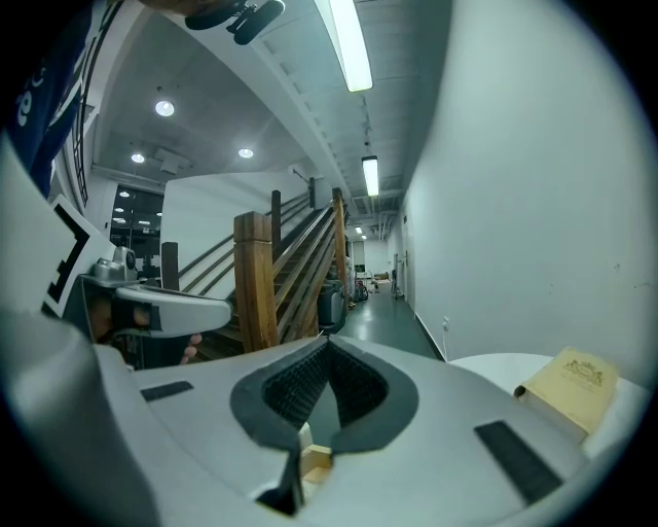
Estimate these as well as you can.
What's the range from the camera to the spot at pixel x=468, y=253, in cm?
approximately 81 cm
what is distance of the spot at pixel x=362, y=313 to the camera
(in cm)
approximately 275 cm
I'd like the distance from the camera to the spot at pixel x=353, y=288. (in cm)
approximately 331 cm
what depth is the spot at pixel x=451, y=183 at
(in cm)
approximately 90 cm
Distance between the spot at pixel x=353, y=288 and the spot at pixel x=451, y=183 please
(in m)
approximately 2.70 m
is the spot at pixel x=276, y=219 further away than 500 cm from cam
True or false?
false
